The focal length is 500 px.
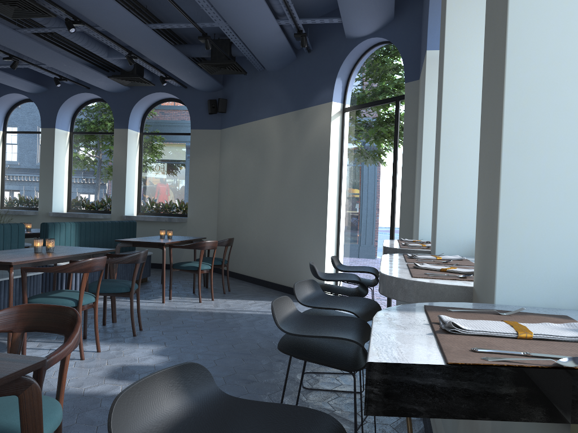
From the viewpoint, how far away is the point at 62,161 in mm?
10304

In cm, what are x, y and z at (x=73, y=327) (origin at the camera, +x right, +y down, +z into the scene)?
(-85, 44, 198)

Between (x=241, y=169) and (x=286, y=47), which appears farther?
(x=241, y=169)

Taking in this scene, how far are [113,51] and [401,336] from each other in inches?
326

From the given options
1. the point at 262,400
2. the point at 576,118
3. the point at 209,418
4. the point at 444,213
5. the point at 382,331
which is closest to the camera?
the point at 382,331

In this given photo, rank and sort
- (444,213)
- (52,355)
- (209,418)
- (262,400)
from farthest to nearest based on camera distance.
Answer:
(262,400), (444,213), (52,355), (209,418)

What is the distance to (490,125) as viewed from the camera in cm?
143

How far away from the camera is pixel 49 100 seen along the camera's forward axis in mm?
10052

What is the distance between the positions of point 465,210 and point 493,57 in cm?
152

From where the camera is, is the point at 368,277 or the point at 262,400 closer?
the point at 262,400

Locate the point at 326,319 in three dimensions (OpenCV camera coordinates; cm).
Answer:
(16, 45, 216)

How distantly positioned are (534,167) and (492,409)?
2.34ft

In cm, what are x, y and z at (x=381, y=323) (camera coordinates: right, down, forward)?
(19, 21, 100)

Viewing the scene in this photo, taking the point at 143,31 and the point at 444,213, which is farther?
the point at 143,31

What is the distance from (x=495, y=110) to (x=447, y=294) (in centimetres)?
60

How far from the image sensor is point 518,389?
88 centimetres

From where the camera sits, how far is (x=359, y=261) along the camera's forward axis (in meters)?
6.39

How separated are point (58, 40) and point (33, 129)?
129 inches

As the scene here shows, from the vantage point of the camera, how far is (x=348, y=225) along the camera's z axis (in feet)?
21.6

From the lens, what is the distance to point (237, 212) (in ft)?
28.6

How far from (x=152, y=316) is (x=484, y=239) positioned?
4.65 m

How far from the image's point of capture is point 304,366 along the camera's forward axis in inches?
103

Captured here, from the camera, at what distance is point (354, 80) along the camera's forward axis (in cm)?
658
